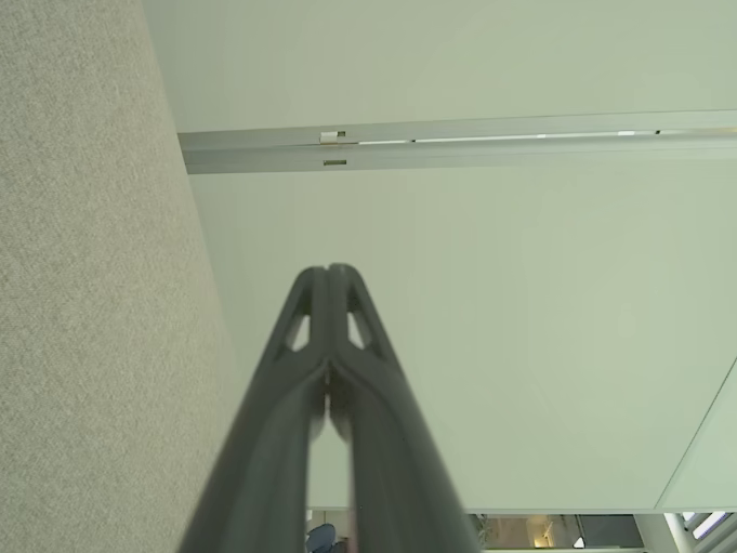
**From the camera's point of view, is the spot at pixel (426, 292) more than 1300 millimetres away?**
No.

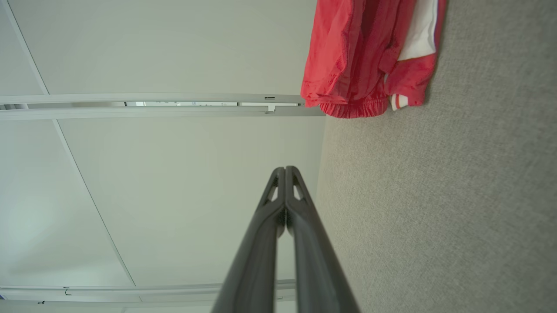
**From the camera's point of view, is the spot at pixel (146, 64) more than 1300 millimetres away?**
No.

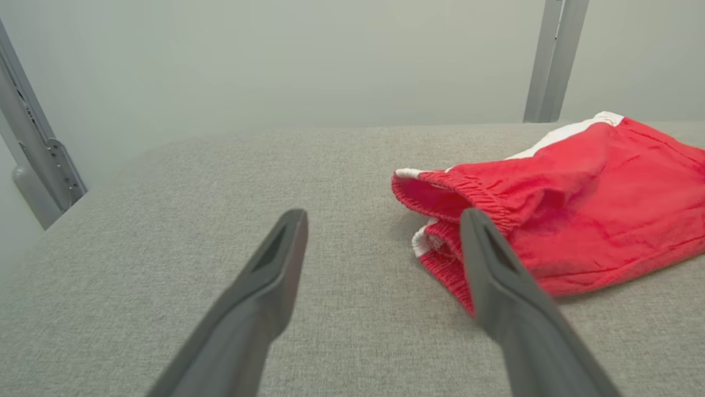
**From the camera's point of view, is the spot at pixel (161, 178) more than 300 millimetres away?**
Yes.

